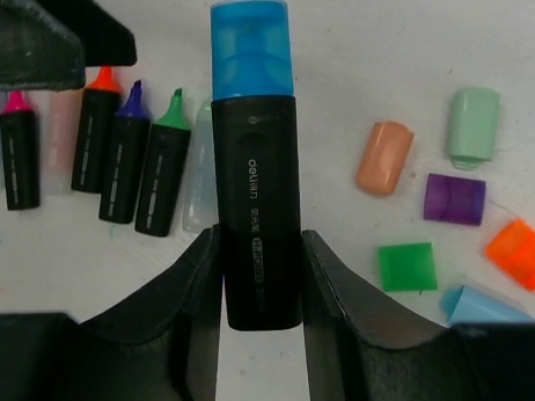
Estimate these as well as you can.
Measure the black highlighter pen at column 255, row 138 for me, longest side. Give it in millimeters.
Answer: around 100 mm
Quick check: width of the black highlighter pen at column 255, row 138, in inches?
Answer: Maybe 1.0 in.
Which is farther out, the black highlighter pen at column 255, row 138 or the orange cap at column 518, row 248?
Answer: My answer is the orange cap.
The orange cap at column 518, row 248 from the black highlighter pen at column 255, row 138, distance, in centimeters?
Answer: Just about 18.2 cm.
